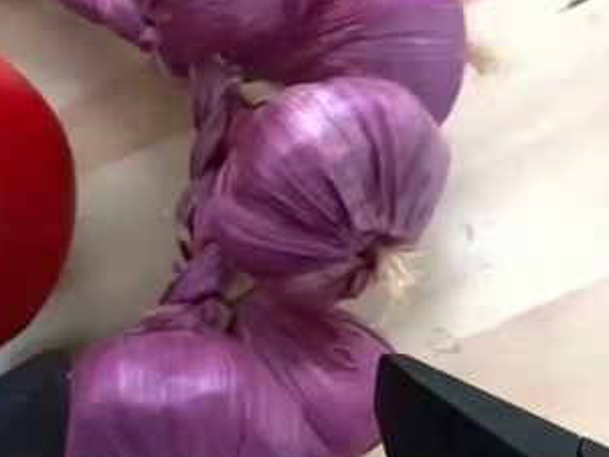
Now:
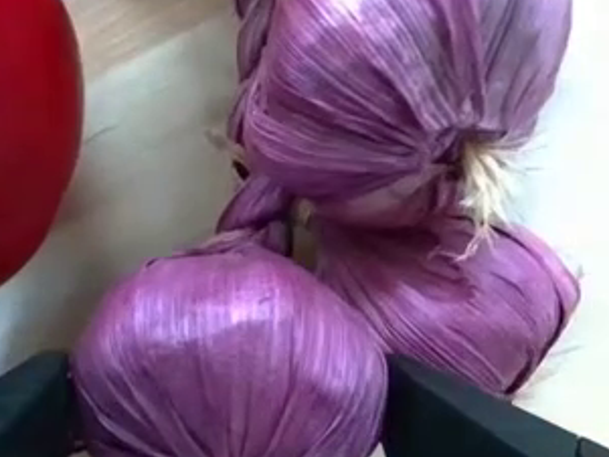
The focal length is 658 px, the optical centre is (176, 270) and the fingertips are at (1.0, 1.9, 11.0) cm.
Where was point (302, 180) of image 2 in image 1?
[260, 258]
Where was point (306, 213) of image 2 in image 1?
[236, 293]
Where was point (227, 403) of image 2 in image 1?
[194, 456]
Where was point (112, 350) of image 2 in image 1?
[98, 409]
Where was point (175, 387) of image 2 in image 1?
[152, 443]
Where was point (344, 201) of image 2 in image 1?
[290, 277]
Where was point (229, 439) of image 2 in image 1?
out of view
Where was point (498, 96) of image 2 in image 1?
[405, 211]
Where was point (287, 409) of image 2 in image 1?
out of view
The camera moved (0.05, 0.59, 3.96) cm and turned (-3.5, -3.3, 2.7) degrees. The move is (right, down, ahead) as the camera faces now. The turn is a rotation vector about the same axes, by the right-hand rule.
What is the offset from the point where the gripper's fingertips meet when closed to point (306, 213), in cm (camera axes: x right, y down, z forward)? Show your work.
Match in image 1: (236, 293)
Lens distortion: small
With the camera's turn undone = (236, 293) rotated by (3.5, 3.3, -2.7) degrees = (275, 249)
Parallax in y = 249 - 213 = 36 px
Pixels from centre = 249 - 270 = -21 px
Depth = (focal length · move down - pixels from centre · move ahead) / parallax = (658 · 0.59 - (-21) · 3.96) / 36 = (388.22 - (-83.16)) / 36 = 471.38 / 36 = 13.1 cm
Right of the camera = (x - centre x) · depth / focal length = (306 - 176) · 13.1 / 658 = 2.6 cm
Down from the camera = (y - centre y) · depth / focal length = (213 - 270) · 13.1 / 658 = -1.1 cm
Offset = (right, down, depth) - fingertips = (2.6, -1.1, 13.1) - (1.0, 1.9, 11.0) = (1.6, -3.0, 2.1) cm
Between the fingers? no
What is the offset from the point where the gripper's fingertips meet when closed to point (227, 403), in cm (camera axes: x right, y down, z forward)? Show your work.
Match in image 1: (194, 456)
Lens distortion: too large to triangulate
Depth ≈ 9.2 cm
Right of the camera = (x - centre x) · depth / focal length = (227 - 176) · 9.2 / 658 = 0.7 cm
Down from the camera = (y - centre y) · depth / focal length = (403 - 270) · 9.2 / 658 = 1.9 cm
Offset = (right, down, depth) - fingertips = (0.7, 1.9, 9.2) - (1.0, 1.9, 11.0) = (-0.3, 0.0, -1.8) cm
Between the fingers? yes
